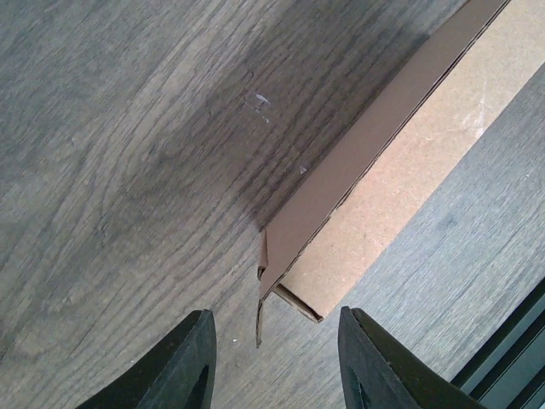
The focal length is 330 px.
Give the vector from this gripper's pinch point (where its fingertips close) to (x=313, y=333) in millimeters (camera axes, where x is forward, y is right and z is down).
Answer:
(168, 29, 65)

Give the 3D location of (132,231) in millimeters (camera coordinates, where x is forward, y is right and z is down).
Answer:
(261, -113, 19)

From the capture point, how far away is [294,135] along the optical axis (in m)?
0.259

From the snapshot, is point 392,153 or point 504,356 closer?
point 392,153

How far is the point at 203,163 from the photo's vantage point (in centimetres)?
25.9

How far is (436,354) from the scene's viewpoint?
26.4 centimetres

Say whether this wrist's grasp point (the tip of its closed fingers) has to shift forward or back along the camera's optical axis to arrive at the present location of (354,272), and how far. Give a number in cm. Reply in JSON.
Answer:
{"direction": "forward", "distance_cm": 3.4}

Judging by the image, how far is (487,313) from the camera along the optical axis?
263 millimetres

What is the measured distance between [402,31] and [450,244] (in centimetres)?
17.1

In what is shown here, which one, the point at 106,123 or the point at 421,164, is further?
the point at 106,123

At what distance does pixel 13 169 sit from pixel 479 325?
1.279 feet

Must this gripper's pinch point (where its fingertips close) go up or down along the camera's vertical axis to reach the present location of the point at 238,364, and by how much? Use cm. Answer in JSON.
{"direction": "down", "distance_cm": 9.0}

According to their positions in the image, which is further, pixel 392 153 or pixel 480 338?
pixel 480 338

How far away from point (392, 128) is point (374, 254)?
5.2 cm

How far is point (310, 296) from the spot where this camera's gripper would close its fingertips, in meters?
0.036

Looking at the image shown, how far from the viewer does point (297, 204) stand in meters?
0.206

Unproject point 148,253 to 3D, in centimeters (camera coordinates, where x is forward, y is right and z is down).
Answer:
(26.1, -10.0, 3.6)

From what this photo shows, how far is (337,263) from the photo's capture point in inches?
5.07

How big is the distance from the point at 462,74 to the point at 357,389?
118 mm

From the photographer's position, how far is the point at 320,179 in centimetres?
20.1

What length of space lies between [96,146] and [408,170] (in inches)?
9.22

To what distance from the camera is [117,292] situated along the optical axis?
0.860ft

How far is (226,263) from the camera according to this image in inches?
10.30

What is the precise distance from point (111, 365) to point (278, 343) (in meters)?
0.135

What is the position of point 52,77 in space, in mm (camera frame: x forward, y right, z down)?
(258, -175, -101)
